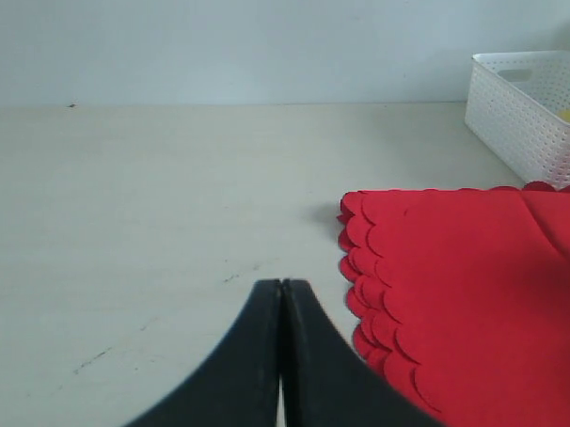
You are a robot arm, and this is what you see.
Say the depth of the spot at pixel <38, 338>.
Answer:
About 34.7 centimetres from the camera.
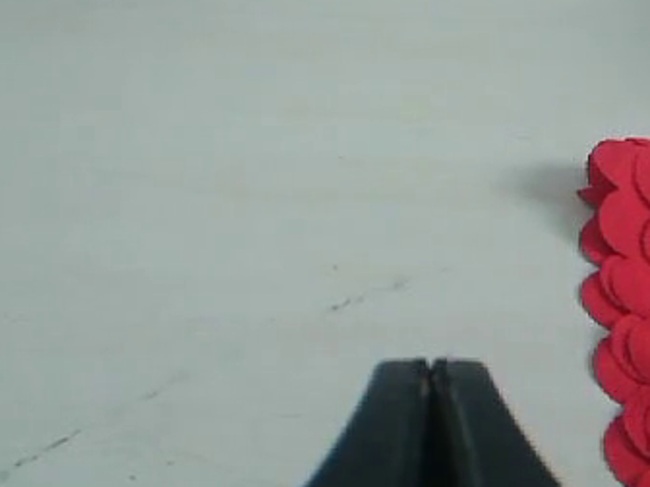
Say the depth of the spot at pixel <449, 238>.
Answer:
About 41.0 centimetres from the camera.
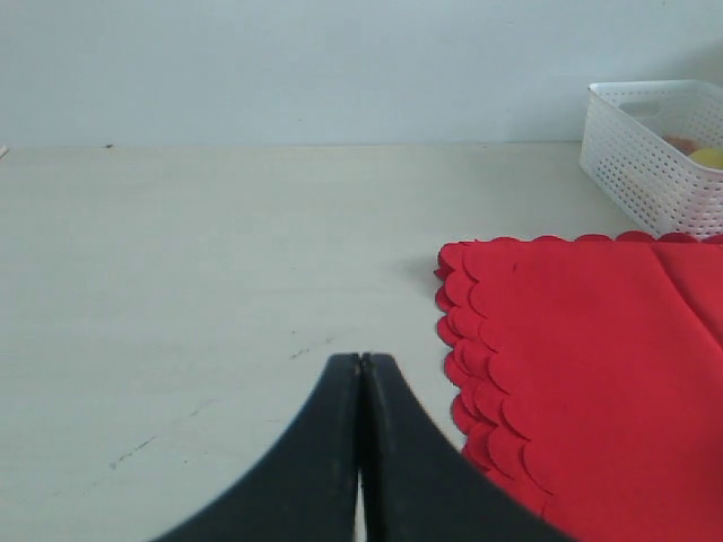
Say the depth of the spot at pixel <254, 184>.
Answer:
About 59.8 centimetres from the camera.
